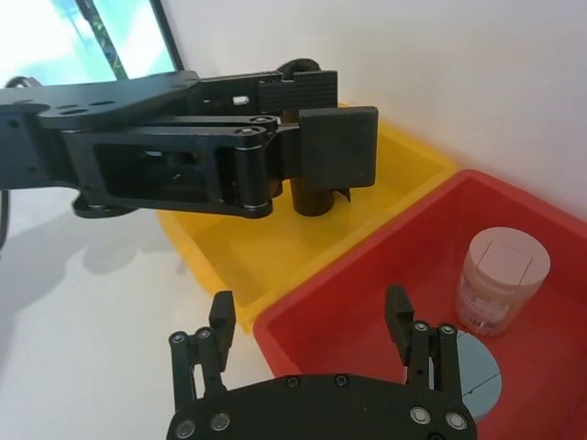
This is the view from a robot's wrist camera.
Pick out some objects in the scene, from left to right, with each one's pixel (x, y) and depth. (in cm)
yellow bin: [260, 260], 37.4 cm
red bin: [334, 322], 30.7 cm
light blue round lid: [480, 373], 19.3 cm
pink lidded jar: [503, 268], 23.7 cm

